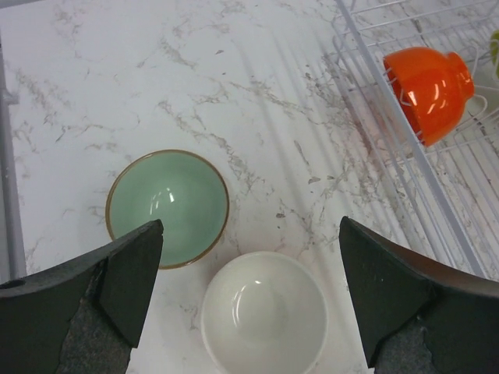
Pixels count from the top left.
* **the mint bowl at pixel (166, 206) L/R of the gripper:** Left.
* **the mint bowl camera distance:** 13.3 inches.
